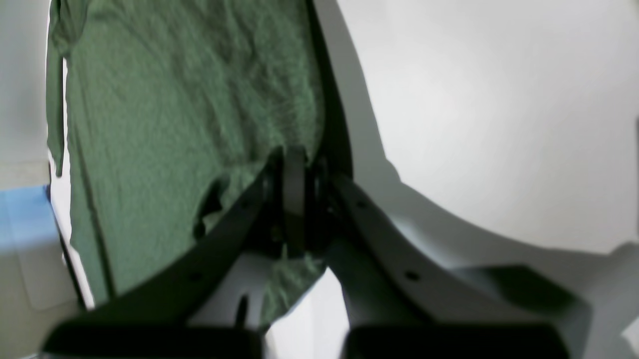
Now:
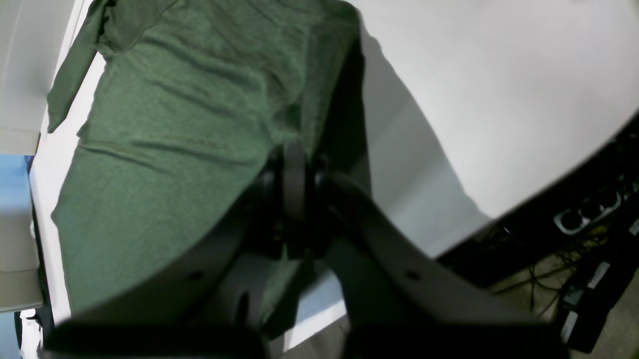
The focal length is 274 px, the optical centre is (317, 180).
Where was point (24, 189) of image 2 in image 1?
[48, 219]
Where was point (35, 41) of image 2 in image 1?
[10, 61]
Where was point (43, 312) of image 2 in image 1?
hidden
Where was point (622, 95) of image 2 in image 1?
out of view
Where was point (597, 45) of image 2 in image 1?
out of view
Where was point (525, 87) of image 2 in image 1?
out of view
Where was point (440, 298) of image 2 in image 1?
on the gripper
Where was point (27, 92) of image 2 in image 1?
[20, 120]
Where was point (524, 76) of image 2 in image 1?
out of view
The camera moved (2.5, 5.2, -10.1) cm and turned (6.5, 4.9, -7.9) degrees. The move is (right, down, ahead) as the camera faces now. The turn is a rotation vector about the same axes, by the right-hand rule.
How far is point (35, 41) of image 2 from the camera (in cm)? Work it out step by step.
Match in image 1: (10, 61)
Lens distortion: too large to triangulate
Depth by eye ≈ 56.8 cm
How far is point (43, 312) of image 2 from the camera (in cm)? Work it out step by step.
Match in image 1: hidden, so can't triangulate
Depth by eye ≈ 60.9 cm
